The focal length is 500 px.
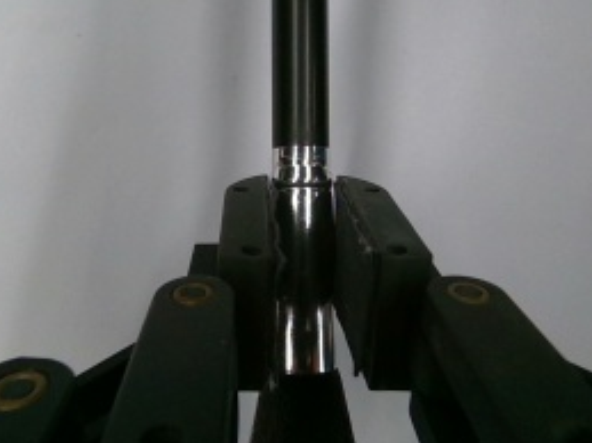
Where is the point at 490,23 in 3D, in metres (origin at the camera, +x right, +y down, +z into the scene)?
(0.060, -0.062, 0.157)

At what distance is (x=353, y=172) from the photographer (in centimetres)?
15.3

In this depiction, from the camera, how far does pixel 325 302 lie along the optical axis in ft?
0.299

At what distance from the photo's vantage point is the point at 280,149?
88mm

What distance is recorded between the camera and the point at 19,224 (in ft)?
0.482

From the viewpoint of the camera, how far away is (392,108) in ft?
0.506

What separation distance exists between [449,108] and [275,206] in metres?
0.088

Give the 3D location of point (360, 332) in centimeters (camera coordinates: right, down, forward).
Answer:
(1.0, 1.8, 8.1)

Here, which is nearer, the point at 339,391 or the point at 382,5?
the point at 339,391

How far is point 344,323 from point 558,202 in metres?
0.102

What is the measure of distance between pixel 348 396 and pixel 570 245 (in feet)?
0.268

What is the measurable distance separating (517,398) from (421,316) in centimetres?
2.2

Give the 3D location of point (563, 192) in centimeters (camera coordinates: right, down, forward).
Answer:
(8.2, -0.9, 15.6)

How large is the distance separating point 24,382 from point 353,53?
5.11 inches

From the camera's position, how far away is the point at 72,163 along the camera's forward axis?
0.487 feet

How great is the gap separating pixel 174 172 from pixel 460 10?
0.102 meters

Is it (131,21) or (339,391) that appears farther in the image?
(131,21)

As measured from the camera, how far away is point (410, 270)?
0.075 metres

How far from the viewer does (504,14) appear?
6.19 inches

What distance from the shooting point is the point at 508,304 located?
0.238ft

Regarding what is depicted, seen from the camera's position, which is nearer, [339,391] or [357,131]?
[339,391]
